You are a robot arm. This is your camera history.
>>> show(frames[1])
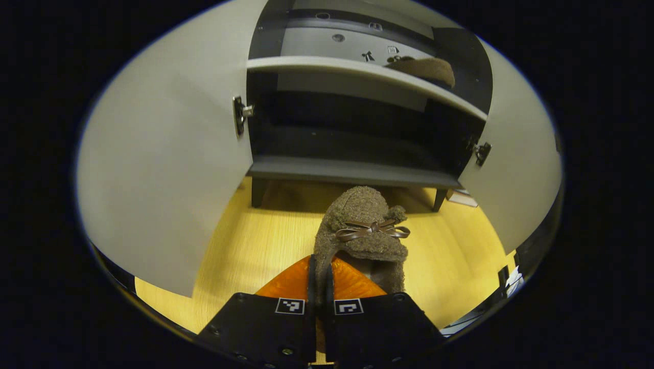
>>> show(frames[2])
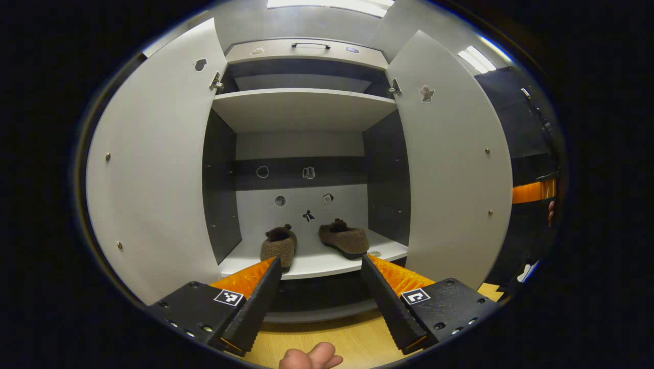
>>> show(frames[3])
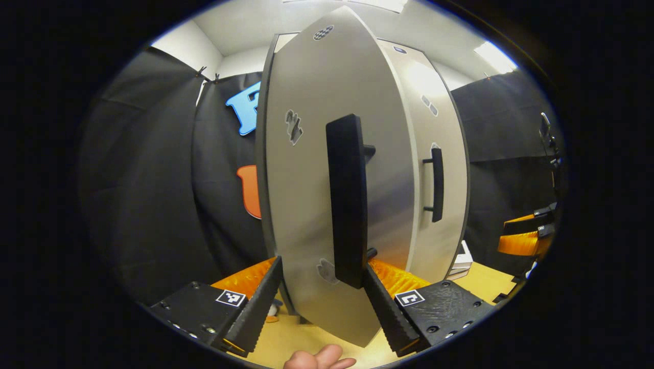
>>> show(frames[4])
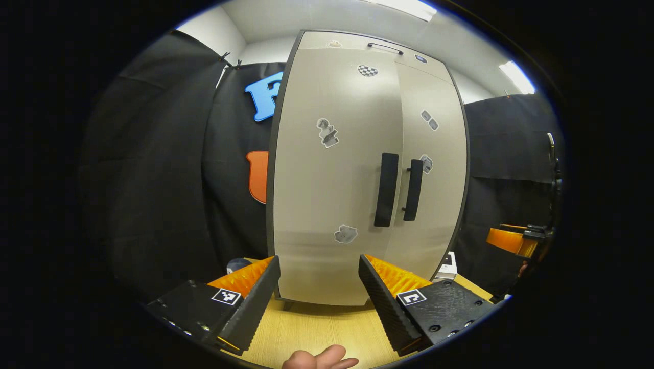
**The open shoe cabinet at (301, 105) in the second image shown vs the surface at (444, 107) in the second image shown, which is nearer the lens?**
the surface at (444, 107) in the second image shown

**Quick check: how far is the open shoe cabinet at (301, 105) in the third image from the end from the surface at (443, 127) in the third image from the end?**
~14.0 inches

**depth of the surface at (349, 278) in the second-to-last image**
~4.1 inches

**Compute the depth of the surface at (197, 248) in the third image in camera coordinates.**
~21.5 inches

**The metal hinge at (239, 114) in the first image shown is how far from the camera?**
~6.5 inches

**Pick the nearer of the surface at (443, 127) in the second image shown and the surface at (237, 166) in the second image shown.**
the surface at (443, 127) in the second image shown

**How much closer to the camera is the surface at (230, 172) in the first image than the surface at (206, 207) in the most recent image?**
20.0 inches

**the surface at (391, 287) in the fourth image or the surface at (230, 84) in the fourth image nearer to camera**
the surface at (391, 287) in the fourth image

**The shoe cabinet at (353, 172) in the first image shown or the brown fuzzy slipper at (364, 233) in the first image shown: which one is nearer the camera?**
the brown fuzzy slipper

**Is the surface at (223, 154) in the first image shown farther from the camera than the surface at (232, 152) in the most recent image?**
no

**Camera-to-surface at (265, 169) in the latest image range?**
~31.4 inches

